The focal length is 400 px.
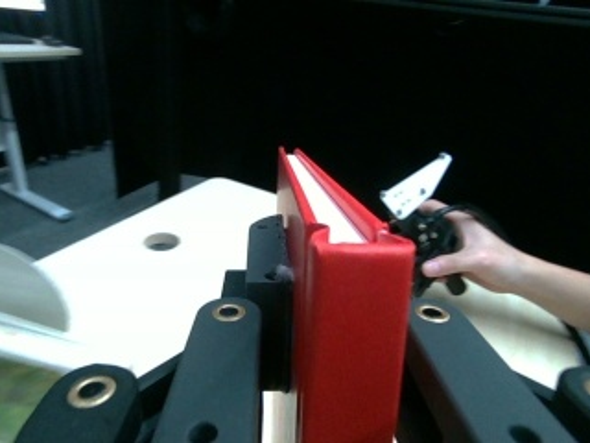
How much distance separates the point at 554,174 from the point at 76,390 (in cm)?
141.9

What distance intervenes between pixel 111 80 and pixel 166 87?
229 mm

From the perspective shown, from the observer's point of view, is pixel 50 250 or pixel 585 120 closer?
pixel 585 120

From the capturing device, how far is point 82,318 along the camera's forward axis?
405 millimetres

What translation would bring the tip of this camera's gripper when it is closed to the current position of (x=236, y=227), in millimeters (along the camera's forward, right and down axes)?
(501, -93, 2)

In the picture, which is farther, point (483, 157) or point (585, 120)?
point (483, 157)

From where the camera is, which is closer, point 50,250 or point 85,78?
point 50,250

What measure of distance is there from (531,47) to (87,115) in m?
2.373

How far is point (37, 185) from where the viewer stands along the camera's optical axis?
2.046 m

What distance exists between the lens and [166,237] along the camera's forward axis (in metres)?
0.573

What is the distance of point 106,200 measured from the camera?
2007 millimetres

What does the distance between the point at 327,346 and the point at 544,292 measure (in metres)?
0.470

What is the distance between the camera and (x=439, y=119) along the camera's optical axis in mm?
1311

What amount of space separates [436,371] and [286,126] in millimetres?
1563

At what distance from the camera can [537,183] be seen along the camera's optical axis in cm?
124.7

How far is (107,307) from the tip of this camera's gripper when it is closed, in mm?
384

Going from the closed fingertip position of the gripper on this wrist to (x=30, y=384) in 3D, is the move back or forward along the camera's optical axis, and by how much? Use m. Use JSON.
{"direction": "forward", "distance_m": 0.101}

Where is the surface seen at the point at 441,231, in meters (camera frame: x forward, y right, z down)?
(0.446, 0.159, 0.011)

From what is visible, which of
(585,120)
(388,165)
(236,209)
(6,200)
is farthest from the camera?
(6,200)

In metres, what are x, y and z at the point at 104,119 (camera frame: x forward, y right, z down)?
(2.571, -1.265, -0.679)

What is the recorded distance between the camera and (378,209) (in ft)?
4.949

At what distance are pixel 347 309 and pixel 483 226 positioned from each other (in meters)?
0.452

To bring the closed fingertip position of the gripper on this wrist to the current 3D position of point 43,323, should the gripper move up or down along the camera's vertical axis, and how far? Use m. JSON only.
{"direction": "down", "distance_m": 0.054}

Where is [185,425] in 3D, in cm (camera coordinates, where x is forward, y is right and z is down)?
(4.8, -1.3, 2.5)

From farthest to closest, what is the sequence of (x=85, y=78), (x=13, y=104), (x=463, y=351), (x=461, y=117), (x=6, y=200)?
(x=85, y=78) → (x=13, y=104) → (x=6, y=200) → (x=461, y=117) → (x=463, y=351)

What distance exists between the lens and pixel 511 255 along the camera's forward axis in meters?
0.443

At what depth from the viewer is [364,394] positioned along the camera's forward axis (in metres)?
0.059
